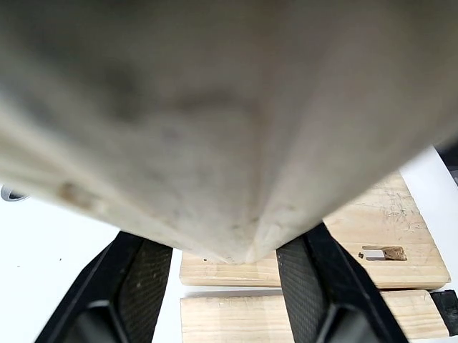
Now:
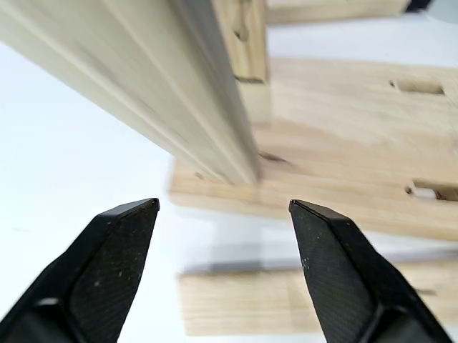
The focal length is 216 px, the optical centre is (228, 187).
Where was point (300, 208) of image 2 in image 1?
on the gripper
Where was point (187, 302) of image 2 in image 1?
[186, 318]
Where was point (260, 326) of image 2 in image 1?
[243, 340]
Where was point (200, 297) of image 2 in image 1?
[197, 315]
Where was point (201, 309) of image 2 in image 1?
[197, 324]
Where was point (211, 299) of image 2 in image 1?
[206, 317]
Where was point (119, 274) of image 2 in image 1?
on the gripper
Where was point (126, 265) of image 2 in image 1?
on the gripper
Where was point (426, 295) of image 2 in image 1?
hidden
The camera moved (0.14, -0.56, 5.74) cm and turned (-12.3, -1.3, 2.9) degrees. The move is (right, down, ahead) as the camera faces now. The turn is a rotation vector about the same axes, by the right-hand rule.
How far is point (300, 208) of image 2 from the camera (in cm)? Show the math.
Match in image 1: it moves with the camera, so can't triangulate
Estimated depth: about 9.1 cm
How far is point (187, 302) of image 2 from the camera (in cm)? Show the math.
Match in image 1: (186, 318)
Lens distortion: small
Corrected for the turn = (186, 318) rotated by (12.3, 1.3, -2.9) degrees = (200, 262)
Shift in y = 262 - 302 = -40 px
Pixels from centre = 262 - 187 = 75 px
Depth = (focal length * move down - pixels from centre * move ahead) / shift = (216 * (-0.56) - 75 * 5.74) / (-40) = (-120.96 - 430.5) / (-40) = -551.46 / (-40) = 13.8 cm
